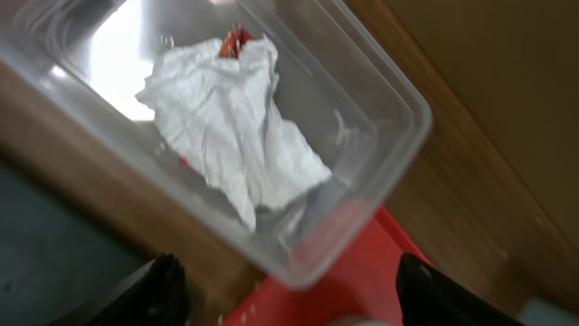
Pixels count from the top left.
For alignment with the red tray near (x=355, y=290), would you move the gripper left or right? right
How far is it, along the gripper's heading, from the fingertips to the white napkin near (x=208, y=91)? 0.200 m
Going by the picture from the wrist, should the gripper shift up or shift down to point at the white napkin? up
How much should the hand move up or down, in its own frame, to line up with the red tray? down by 0.215 m
What is the projected distance from the fingertips to the red tray along the approach direction? 0.175 m
Should you shift left or right to be lined up with the white napkin? left
